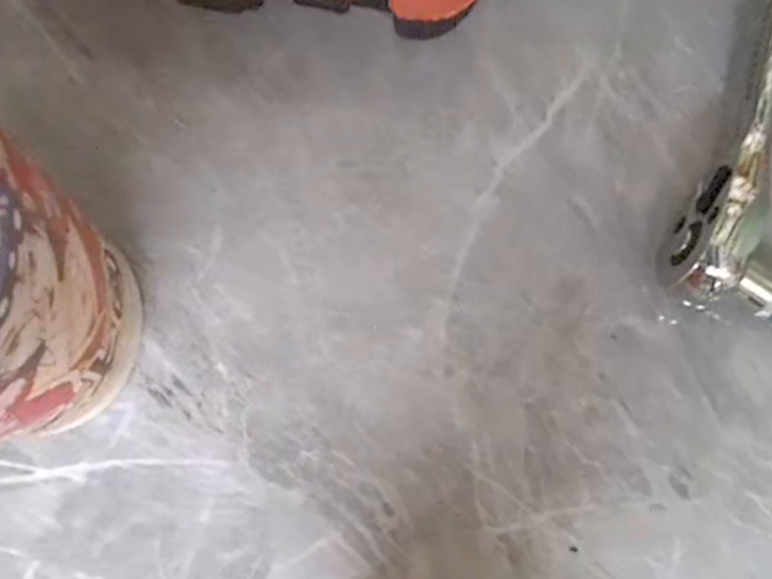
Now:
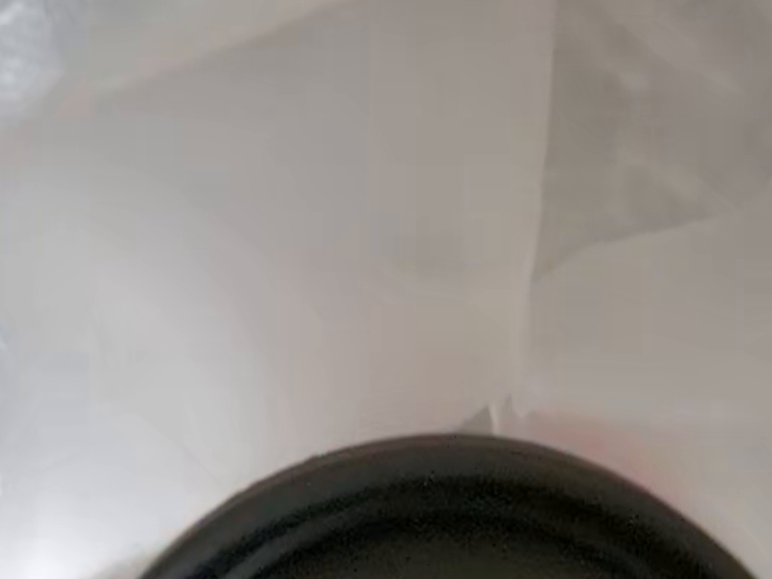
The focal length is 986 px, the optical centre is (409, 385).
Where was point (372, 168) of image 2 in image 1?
out of view
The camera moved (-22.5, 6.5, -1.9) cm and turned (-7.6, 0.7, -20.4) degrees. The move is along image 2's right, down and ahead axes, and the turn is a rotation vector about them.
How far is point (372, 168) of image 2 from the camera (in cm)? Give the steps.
In image 1: out of view, so can't triangulate
Depth ≈ 29.3 cm
